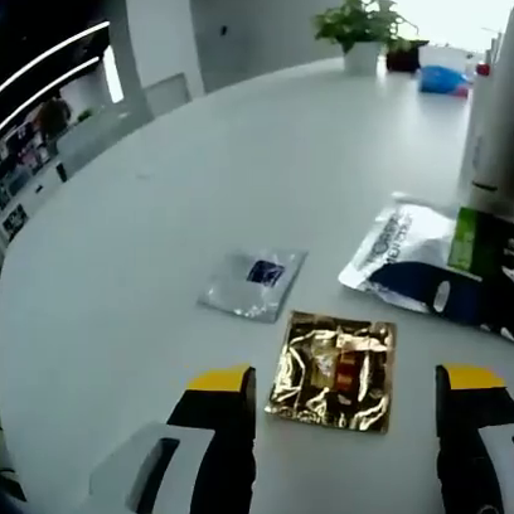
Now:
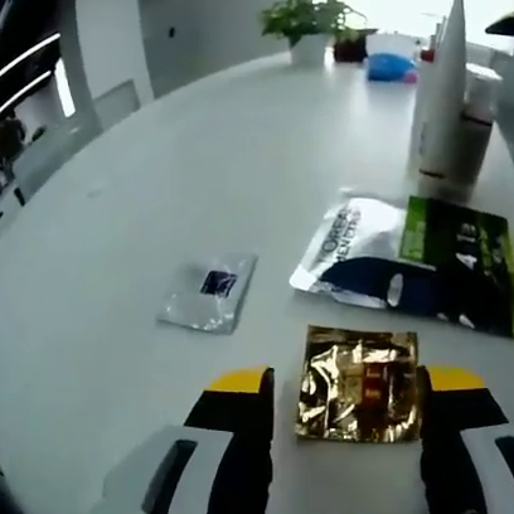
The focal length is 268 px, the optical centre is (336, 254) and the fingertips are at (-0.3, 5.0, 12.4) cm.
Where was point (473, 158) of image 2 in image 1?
out of view
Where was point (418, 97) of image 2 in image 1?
[473, 111]
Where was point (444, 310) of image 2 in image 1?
[487, 321]
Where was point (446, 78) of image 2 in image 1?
[501, 94]
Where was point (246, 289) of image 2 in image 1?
[293, 281]
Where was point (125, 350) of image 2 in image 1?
[160, 329]
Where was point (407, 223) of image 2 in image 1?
[456, 233]
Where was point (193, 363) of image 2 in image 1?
[230, 347]
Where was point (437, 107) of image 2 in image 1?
[492, 121]
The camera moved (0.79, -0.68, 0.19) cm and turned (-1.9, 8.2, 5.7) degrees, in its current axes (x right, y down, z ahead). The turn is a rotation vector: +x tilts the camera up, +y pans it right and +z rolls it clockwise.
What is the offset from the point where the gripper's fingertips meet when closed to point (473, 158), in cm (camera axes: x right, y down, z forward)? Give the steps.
In image 1: out of view, so can't triangulate
Depth by eye ≈ 18.9 cm
Right of the camera ≈ 11.2 cm
Down from the camera ≈ -7.9 cm
Offset = (right, down, depth) - fingertips = (11.2, -7.9, 18.9) - (-0.3, 5.0, 12.4) = (11.5, -12.9, 6.5) cm
Would closing now pinch that exact spot? no
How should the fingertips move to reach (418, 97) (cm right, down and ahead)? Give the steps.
In image 1: (473, 111)
Lens distortion: too large to triangulate
Depth by eye ≈ 20.2 cm
Right of the camera ≈ 7.4 cm
Down from the camera ≈ -14.1 cm
Offset = (right, down, depth) - fingertips = (7.4, -14.1, 20.2) - (-0.3, 5.0, 12.4) = (7.7, -19.1, 7.8) cm
Would closing now pinch that exact spot? no
